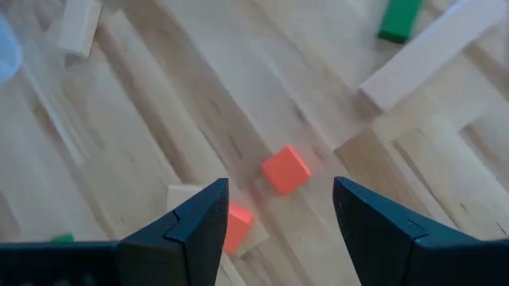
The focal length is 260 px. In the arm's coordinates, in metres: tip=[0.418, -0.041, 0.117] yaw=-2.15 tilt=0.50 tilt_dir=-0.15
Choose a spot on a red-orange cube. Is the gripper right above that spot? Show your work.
Red-orange cube: pixel (285, 169)
Spot straight below the gripper: (299, 178)
Offset right in the picture ≈ -0.012 m
Offset up in the picture ≈ 0.007 m
Picture right, in the arm's axes = (cos(yaw), sin(yaw)) = (cos(-2.15), sin(-2.15)) = (-0.547, -0.837)
Picture up, in the arm's axes = (-sin(yaw), cos(yaw)) = (0.837, -0.547)
Move = offset right × picture right + offset up × picture up = -0.012 × (-0.547, -0.837) + 0.007 × (0.837, -0.547) = (0.012, 0.006) m
Goal = tip + move = (0.418, -0.041) + (0.012, 0.006) = (0.430, -0.035) m
Length of the move = √(0.012² + 0.006²) = 0.013 m
Lined up (within 0.02 m)? 0.013 < 0.02, so yes
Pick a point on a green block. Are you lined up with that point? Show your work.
Green block: pixel (402, 12)
Spot straight below the gripper: (299, 178)
Offset right in the picture ≈ 0.083 m
Offset up in the picture ≈ 0.136 m
Picture right, in the arm's axes = (cos(yaw), sin(yaw)) = (cos(-2.15), sin(-2.15)) = (-0.547, -0.837)
Picture up, in the arm's axes = (-sin(yaw), cos(yaw)) = (0.837, -0.547)
Move = offset right × picture right + offset up × picture up = 0.083 × (-0.547, -0.837) + 0.136 × (0.837, -0.547) = (0.068, -0.144) m
Goal = tip + move = (0.418, -0.041) + (0.068, -0.144) = (0.486, -0.185) m
Length of the move = √(0.068² + (-0.144)²) = 0.159 m
Lined up (within 0.02 m)? 0.159 ≥ 0.02, so no
